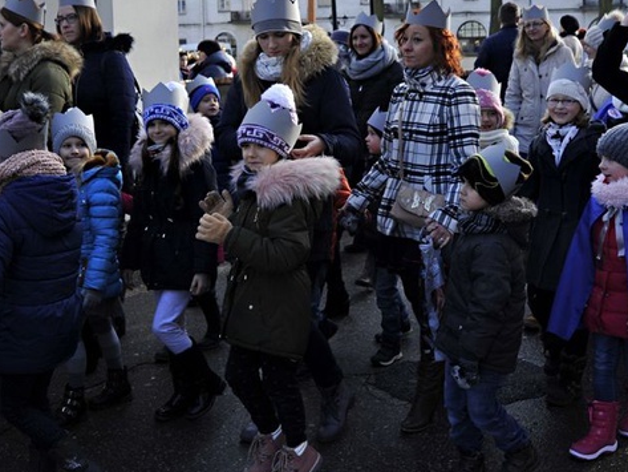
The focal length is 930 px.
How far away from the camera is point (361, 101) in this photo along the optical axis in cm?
660

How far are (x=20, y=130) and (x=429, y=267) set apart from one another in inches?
75.5

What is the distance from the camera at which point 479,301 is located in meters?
3.64

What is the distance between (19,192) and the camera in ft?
11.7

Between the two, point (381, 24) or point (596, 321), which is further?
point (381, 24)

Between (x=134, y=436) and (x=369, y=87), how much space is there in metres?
3.25

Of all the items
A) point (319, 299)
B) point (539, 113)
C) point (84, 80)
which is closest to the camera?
point (319, 299)

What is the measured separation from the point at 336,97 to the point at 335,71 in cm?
16

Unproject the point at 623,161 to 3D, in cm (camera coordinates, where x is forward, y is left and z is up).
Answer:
(412, -137, 33)

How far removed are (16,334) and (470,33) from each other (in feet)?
191

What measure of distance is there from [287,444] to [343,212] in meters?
1.30

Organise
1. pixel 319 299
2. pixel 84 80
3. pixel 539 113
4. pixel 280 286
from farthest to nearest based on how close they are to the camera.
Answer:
1. pixel 539 113
2. pixel 84 80
3. pixel 319 299
4. pixel 280 286

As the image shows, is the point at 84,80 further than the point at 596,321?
Yes

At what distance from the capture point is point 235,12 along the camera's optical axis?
213 feet

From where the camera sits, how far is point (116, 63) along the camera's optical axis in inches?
240

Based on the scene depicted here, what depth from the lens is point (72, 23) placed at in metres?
6.04

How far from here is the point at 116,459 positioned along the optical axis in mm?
4114

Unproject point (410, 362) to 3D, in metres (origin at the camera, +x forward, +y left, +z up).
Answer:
(5.33, -0.55, -0.72)

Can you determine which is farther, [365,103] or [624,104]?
[365,103]

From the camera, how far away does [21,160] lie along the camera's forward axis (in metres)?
3.64

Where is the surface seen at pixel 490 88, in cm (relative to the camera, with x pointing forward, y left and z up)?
(670, -128, 107)

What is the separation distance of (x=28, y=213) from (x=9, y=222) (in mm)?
78

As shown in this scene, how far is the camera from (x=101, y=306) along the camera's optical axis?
15.0 feet
